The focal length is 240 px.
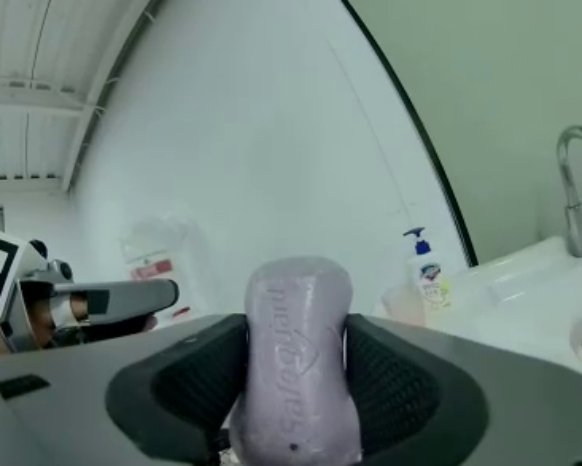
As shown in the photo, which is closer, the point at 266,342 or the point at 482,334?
the point at 266,342

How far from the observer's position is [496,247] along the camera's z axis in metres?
0.566

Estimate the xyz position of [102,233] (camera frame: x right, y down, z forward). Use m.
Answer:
(-1.913, 0.053, 2.111)

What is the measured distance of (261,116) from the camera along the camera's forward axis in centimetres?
76.7

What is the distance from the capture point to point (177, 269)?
1143 millimetres

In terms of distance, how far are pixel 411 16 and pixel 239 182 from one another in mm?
852

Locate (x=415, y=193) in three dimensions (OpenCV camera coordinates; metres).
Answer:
(0.309, -0.093, 0.544)

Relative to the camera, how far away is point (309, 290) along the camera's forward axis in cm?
10.6

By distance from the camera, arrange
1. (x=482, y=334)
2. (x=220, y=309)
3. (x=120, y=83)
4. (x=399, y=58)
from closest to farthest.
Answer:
(x=482, y=334) → (x=399, y=58) → (x=220, y=309) → (x=120, y=83)

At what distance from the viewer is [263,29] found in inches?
27.38

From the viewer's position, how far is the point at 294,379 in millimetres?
98

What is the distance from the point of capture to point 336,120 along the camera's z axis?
621mm

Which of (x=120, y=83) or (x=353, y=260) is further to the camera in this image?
(x=120, y=83)

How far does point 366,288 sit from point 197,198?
800mm

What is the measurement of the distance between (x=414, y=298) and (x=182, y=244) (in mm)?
1082

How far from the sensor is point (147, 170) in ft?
4.321

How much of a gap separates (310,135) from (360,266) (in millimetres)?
409

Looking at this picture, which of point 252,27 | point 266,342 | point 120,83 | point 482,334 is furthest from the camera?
point 120,83

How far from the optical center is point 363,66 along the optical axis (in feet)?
1.783

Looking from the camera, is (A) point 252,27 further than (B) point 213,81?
No

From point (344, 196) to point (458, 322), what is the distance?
0.417 meters

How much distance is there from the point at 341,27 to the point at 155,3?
1.580 meters

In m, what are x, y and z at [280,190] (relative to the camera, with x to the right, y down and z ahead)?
(-0.034, -0.140, 0.774)
